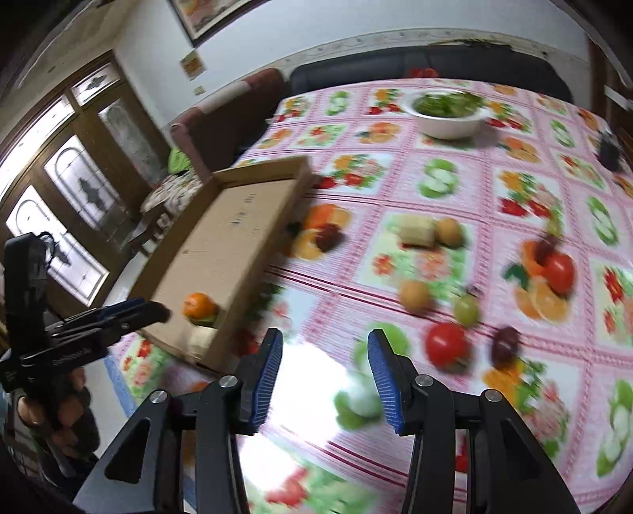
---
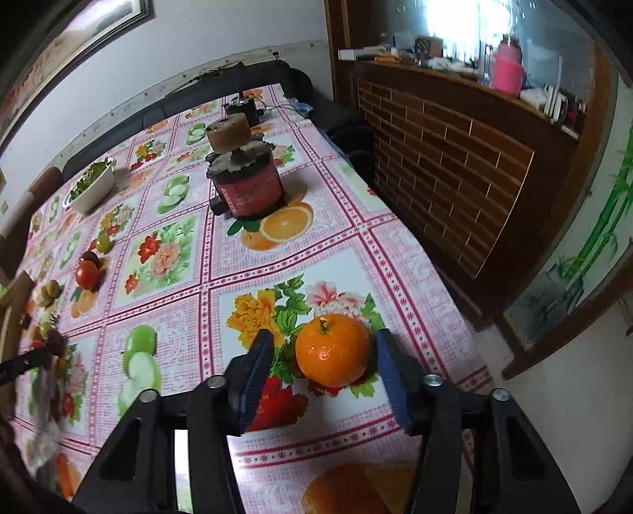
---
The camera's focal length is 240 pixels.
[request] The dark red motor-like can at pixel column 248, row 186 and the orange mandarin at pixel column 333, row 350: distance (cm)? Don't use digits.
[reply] Fifteen centimetres.
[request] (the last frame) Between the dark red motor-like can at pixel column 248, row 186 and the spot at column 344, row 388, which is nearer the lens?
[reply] The spot at column 344, row 388.
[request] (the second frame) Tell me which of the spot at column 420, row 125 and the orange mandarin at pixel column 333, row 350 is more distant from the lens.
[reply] The spot at column 420, row 125.
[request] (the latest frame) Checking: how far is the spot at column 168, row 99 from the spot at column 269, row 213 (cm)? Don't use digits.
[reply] One hundred fifty-five centimetres.
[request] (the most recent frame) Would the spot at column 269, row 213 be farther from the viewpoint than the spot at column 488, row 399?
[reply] Yes.
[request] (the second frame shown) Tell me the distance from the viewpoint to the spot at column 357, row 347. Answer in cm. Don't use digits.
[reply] Eleven centimetres.
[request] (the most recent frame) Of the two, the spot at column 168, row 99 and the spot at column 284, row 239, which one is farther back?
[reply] The spot at column 168, row 99.
